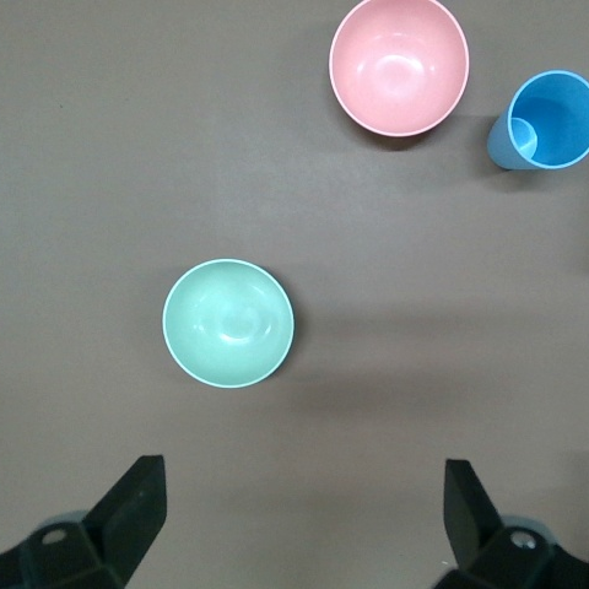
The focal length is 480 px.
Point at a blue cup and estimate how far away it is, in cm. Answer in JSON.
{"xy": [549, 128], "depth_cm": 47.8}
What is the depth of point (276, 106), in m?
0.51
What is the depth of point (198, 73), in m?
0.51
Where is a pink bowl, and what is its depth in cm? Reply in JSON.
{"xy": [399, 55], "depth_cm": 48.5}
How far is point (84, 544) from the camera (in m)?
0.10
